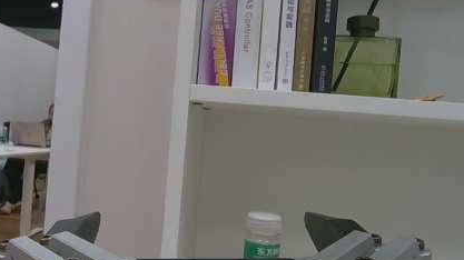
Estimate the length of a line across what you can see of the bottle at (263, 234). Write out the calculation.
Real span ≈ 3.6 cm
Endpoints: (248, 234), (280, 236)
Span in pixels = √((280 − 248)² + (236 − 234)²) = 32 px
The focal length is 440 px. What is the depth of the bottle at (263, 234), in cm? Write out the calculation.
Distance from the camera = focal length × real span / span in pixels = 440 × 3.6 / 32 = 49.5 cm
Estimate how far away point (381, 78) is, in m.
0.564
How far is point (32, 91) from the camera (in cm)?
578.7
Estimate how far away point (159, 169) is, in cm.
73.8
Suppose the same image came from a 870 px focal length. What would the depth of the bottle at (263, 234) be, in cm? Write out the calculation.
Distance from the camera = focal length × real span / span in pixels = 870 × 3.6 / 32 = 97.9 cm
